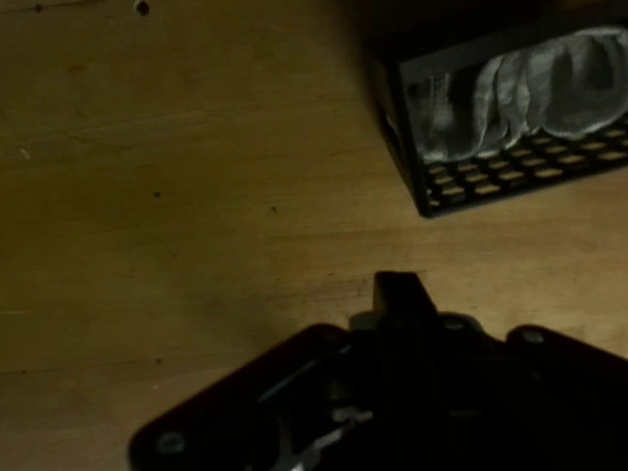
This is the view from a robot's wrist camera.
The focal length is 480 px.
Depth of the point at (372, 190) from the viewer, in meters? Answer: That's 0.379 meters.
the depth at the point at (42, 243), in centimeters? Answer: Its depth is about 40.4 centimeters.
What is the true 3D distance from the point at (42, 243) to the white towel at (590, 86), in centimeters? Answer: Looks like 44.0 centimeters.
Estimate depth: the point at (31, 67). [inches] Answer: Maybe 13.2 inches.
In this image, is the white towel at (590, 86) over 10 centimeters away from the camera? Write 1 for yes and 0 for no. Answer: 1
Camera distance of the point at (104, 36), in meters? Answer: Its depth is about 0.327 meters.
